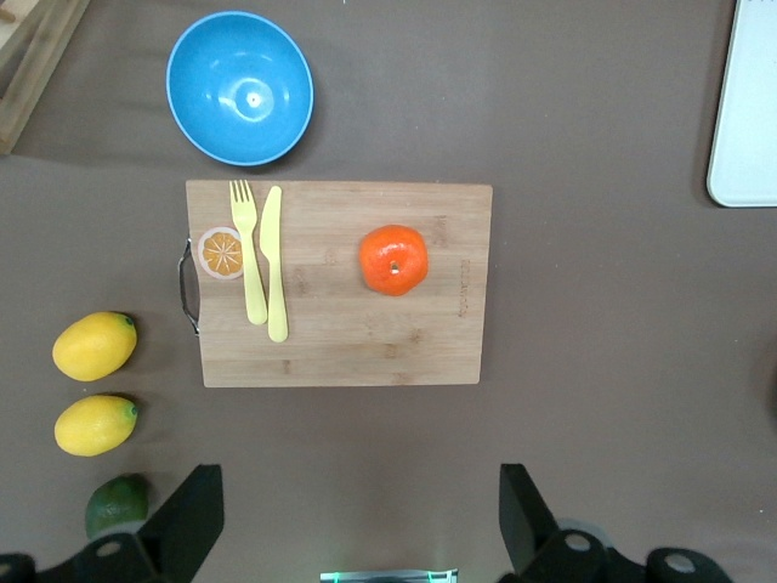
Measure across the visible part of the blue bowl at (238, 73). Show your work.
Actual span ≈ 13.3 cm
Opposite edges: (166, 88), (312, 88)
Span in the image = 312 - 166 = 146 px
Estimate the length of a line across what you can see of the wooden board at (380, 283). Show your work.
Actual span ≈ 32.1 cm
Opposite edges: (199, 283), (486, 283)
Span in the image = 486 - 199 = 287 px
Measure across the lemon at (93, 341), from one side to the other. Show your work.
Actual span ≈ 6.2 cm
Opposite edges: (81, 320), (110, 372)
Span in the image = √((110 - 81)² + (372 - 320)²) = 60 px
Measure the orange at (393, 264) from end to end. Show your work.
Actual span ≈ 7.2 cm
Opposite edges: (393, 225), (393, 295)
Span in the image = 295 - 225 = 70 px
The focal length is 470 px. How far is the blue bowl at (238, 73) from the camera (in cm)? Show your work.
Depth = focal length · actual span / span in the image = 470 · 13.3 / 146 = 42.8 cm
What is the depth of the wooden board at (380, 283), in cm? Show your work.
Depth = focal length · actual span / span in the image = 470 · 32.1 / 287 = 52.6 cm
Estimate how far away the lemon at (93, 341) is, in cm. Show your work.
Depth = focal length · actual span / span in the image = 470 · 6.2 / 60 = 48.6 cm
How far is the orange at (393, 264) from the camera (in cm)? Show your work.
Depth = focal length · actual span / span in the image = 470 · 7.2 / 70 = 48.3 cm
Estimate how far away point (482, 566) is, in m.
0.665
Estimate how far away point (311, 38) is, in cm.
47.8
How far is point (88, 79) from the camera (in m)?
0.471
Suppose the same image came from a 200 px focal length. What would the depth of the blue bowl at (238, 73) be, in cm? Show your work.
Depth = focal length · actual span / span in the image = 200 · 13.3 / 146 = 18.2 cm
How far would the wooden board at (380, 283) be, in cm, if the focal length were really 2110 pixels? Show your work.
Depth = focal length · actual span / span in the image = 2110 · 32.1 / 287 = 236.0 cm
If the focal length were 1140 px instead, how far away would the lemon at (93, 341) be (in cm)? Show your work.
Depth = focal length · actual span / span in the image = 1140 · 6.2 / 60 = 117.8 cm
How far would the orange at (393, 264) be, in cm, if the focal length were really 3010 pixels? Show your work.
Depth = focal length · actual span / span in the image = 3010 · 7.2 / 70 = 309.6 cm
